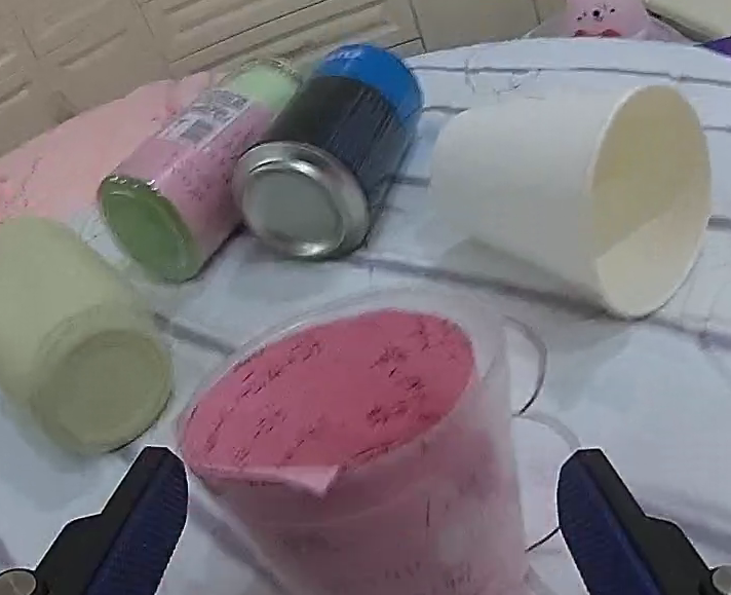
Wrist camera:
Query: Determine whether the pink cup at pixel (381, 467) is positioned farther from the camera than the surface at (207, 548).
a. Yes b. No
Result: b
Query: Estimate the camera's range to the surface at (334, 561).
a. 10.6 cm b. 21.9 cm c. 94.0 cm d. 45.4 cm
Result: a
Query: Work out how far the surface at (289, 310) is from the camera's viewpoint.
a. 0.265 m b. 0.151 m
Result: a
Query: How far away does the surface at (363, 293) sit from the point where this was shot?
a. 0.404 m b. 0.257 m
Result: b
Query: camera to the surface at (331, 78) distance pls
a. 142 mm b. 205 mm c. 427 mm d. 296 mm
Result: d
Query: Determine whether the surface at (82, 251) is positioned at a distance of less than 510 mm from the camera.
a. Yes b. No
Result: a
